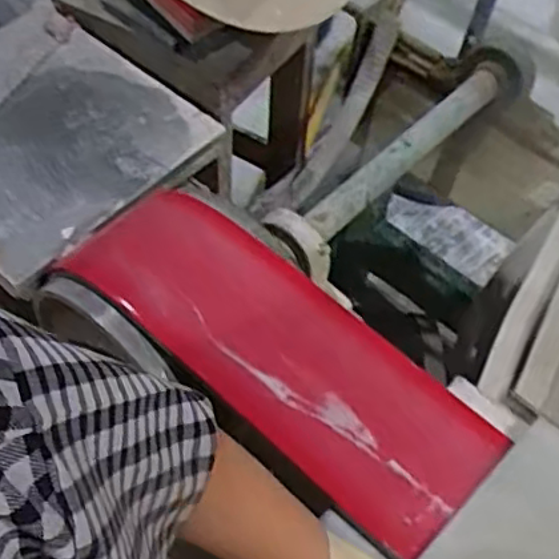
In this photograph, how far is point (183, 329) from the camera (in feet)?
2.159

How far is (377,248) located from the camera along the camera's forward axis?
1.490 metres

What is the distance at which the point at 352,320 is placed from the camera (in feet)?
2.226

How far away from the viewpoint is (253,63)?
106.7 centimetres

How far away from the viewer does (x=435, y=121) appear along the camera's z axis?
1.038m

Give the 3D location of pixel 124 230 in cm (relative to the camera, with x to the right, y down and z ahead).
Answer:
(-15.3, -4.8, 74.8)

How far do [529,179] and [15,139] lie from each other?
0.736m

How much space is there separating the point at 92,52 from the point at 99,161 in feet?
0.541

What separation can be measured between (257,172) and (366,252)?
0.269m

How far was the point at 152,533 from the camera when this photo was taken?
1.206ft

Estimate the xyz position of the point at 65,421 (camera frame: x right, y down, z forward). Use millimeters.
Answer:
(-72, 48, 250)

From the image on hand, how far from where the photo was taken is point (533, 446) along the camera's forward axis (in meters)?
0.611

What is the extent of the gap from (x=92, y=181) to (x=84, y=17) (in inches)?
12.91

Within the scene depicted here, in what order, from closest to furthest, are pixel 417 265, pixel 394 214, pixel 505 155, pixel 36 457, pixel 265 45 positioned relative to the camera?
pixel 36 457 < pixel 265 45 < pixel 505 155 < pixel 417 265 < pixel 394 214

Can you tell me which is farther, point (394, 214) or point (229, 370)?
point (394, 214)

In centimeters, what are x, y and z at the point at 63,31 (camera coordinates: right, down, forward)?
(-26.1, -29.9, 92.6)

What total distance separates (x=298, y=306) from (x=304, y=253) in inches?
7.37

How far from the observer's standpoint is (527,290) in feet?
3.570

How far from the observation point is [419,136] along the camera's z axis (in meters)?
1.009

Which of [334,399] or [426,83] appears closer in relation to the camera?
[334,399]

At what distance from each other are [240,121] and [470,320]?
0.547m

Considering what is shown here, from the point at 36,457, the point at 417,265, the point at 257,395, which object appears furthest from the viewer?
the point at 417,265

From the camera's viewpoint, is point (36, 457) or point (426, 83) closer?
point (36, 457)
